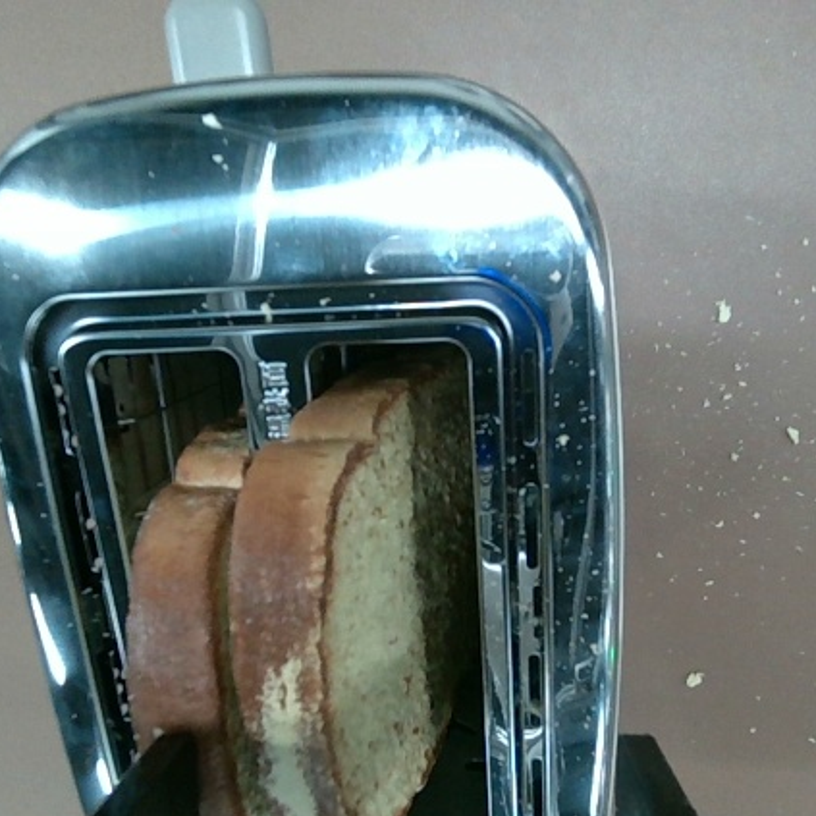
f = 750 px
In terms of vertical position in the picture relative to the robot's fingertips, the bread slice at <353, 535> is further up.
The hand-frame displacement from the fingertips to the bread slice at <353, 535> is 0.4 inches left, 2.0 inches up and 0.5 inches back.
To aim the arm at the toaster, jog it 1.8 inches left and 4.3 inches up.
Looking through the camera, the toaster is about 6.3 inches away.
